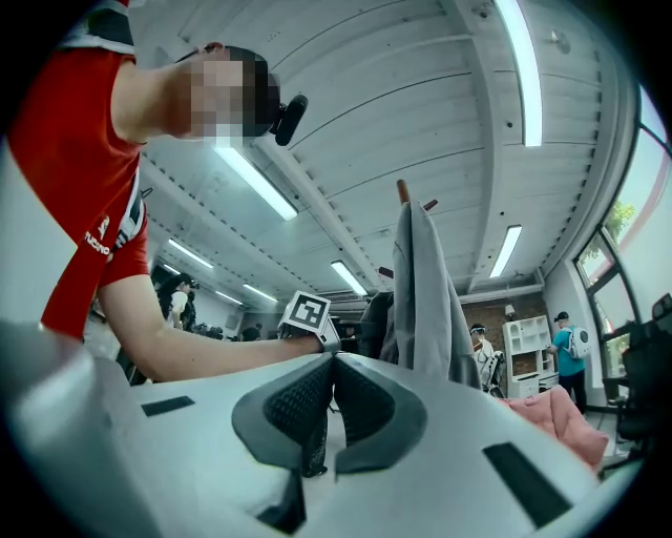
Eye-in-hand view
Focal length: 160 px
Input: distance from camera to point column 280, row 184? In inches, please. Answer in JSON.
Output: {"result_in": 80.2}
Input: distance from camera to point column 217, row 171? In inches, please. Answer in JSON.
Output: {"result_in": 74.1}
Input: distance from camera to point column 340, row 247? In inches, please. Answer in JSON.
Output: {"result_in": 117.8}
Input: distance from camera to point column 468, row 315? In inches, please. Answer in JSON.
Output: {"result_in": 123.2}
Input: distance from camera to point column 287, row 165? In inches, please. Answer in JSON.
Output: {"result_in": 63.6}
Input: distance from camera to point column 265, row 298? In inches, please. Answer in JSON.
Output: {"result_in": 203.8}
